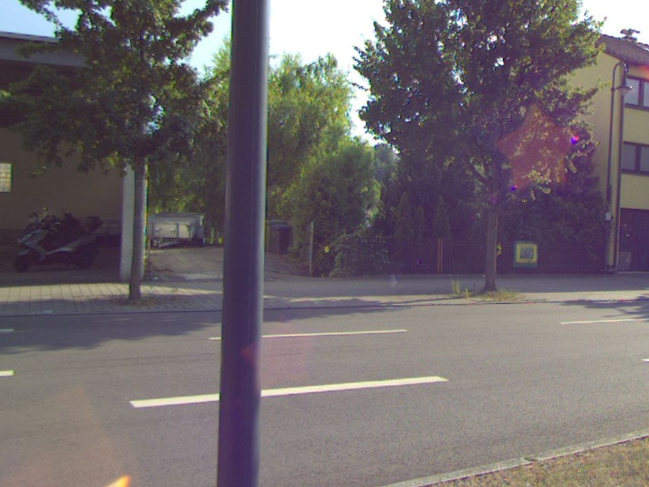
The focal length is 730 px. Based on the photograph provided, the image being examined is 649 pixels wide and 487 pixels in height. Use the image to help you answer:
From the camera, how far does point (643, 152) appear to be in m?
25.0

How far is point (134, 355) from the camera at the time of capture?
27.4 feet

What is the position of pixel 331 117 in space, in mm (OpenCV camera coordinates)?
(315, -4401, 26589)

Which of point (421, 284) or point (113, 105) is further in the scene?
point (421, 284)

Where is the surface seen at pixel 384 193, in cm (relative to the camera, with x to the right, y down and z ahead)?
(214, -168, 2560)

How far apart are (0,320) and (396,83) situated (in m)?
9.23

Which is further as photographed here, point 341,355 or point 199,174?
point 199,174

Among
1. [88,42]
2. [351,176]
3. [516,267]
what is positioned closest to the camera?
[88,42]

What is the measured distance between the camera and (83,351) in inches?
345

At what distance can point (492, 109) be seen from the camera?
18.8 meters

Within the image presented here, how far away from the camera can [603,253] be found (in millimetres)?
23755

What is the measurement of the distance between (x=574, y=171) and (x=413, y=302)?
11.7 m

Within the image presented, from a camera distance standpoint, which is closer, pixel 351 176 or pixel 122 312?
pixel 122 312

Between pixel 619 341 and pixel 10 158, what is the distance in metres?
31.2

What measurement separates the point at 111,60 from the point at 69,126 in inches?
53.4

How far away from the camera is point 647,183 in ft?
79.7

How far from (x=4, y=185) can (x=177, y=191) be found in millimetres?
7839

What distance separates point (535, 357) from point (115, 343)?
500 cm

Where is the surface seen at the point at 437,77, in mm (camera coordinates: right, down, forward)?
(2462, -3461, 15608)

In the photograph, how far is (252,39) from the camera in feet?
7.40

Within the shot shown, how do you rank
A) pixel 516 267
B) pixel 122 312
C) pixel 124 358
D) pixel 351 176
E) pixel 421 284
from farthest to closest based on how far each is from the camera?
1. pixel 351 176
2. pixel 516 267
3. pixel 421 284
4. pixel 122 312
5. pixel 124 358

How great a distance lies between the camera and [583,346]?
9.04 metres

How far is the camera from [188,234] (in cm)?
2627
